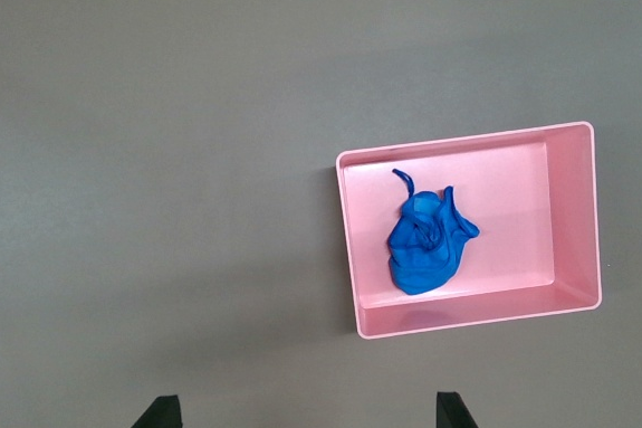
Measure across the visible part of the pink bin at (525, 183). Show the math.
Actual size ≈ 33.1 cm
Edge pixels: (347, 246), (597, 214)
Size in pixels = √((597 − 347)² + (246 − 214)²) = 252 px
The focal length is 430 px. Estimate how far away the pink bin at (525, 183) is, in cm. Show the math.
Depth = focal length × actual size / size in pixels = 430 × 33.1 / 252 = 56.5 cm
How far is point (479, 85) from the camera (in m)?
0.61
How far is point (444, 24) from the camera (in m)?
0.59
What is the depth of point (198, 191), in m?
0.63
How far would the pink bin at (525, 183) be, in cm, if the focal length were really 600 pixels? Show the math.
Depth = focal length × actual size / size in pixels = 600 × 33.1 / 252 = 78.8 cm
